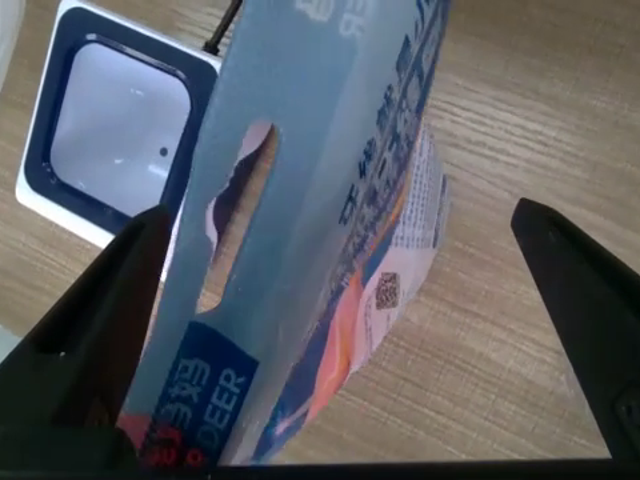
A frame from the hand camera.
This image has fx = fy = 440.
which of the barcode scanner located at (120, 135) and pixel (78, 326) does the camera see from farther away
barcode scanner located at (120, 135)
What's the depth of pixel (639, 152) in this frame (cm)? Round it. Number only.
22
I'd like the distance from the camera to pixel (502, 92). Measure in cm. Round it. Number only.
23
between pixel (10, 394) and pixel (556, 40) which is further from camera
pixel (556, 40)
